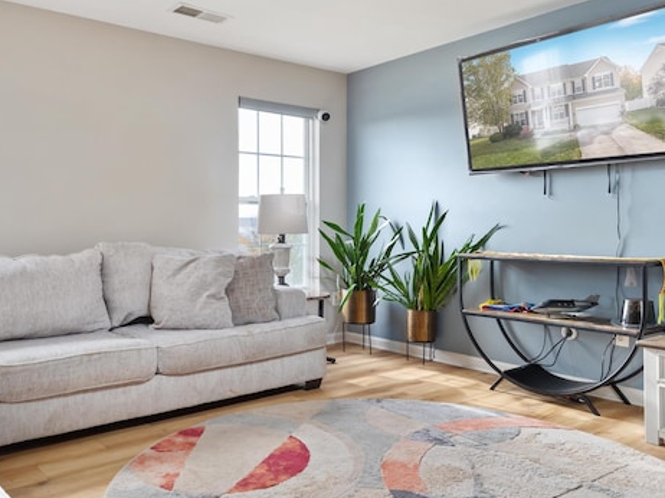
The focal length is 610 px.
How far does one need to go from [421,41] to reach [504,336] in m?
2.26

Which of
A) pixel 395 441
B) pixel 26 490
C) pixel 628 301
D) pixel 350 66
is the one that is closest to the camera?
pixel 26 490

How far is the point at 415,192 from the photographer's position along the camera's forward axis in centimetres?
501

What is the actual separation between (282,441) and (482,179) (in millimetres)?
2545

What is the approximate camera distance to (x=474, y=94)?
14.4ft

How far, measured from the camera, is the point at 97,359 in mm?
2946

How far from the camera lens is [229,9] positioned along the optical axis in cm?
386

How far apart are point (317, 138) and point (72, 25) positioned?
7.27 ft

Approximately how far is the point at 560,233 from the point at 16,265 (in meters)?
3.35

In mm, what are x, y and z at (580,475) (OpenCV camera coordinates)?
(1028, 943, 2621)

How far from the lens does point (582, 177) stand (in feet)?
13.2

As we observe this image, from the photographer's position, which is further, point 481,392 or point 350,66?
point 350,66

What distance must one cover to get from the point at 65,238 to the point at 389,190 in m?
2.62

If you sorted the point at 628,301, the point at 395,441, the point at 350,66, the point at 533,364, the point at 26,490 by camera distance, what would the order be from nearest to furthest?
the point at 26,490
the point at 395,441
the point at 628,301
the point at 533,364
the point at 350,66

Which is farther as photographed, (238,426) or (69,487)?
(238,426)

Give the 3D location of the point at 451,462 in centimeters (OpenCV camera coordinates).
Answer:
(51, 93, 270)

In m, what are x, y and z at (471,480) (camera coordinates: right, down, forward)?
(0.56, 0.94, 2.52)

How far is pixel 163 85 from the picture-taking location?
14.2 feet

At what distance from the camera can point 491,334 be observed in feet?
14.9

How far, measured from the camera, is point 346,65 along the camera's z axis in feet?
17.3

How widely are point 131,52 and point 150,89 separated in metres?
0.28

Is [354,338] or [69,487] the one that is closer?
[69,487]

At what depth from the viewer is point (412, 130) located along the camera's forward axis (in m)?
5.02
